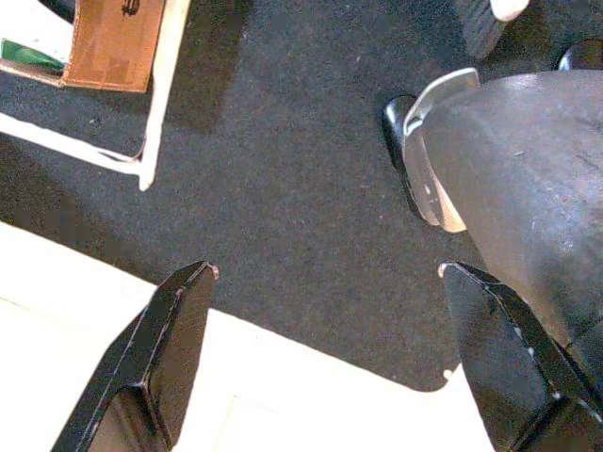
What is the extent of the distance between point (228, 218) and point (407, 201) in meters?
0.302

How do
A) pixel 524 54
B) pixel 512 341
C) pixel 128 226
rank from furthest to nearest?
pixel 128 226
pixel 524 54
pixel 512 341

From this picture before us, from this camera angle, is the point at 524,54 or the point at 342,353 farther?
the point at 342,353

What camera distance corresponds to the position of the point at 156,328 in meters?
0.075

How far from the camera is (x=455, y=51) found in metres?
0.539

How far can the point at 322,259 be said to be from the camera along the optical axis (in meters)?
0.671

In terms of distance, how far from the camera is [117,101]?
618 mm

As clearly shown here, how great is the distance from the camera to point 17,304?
0.747 meters

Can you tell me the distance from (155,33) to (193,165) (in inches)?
7.92

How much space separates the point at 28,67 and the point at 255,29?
294 mm

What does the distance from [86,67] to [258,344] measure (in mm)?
529

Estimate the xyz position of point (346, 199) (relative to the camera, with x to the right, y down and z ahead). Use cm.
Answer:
(6.9, -4.1, 63.3)

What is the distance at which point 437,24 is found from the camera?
1.744ft

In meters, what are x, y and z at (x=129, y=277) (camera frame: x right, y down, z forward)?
(-0.329, 0.100, 0.721)

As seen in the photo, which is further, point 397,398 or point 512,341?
point 397,398

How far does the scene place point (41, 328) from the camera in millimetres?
753

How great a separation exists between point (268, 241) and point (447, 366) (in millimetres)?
409

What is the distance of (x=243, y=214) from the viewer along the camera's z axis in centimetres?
65.4

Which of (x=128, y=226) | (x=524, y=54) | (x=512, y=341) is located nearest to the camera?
(x=512, y=341)

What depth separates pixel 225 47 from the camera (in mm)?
574

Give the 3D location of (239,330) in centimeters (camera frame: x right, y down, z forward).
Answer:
(-12.2, 20.1, 72.9)

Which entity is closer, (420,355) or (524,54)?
(524,54)

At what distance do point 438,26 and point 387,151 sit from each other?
0.603 feet
